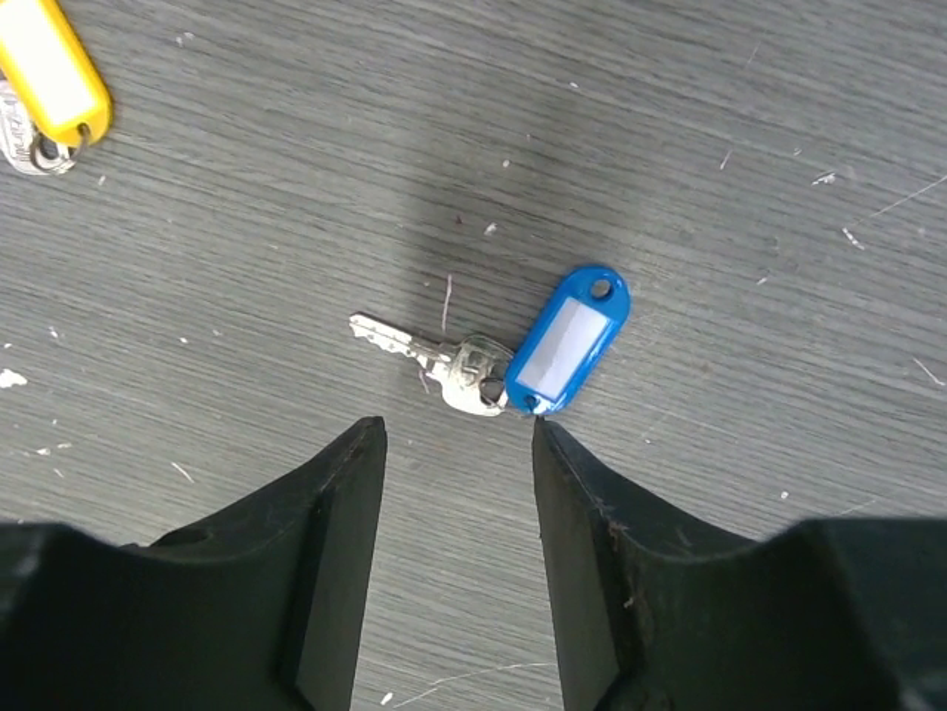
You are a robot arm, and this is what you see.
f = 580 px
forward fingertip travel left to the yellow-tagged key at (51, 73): 7.2 centimeters
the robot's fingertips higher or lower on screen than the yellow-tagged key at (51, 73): lower
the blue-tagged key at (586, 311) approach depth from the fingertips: 3.2 centimeters
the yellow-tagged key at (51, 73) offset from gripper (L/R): 10.6 centimeters to the left
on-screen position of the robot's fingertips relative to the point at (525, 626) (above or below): above
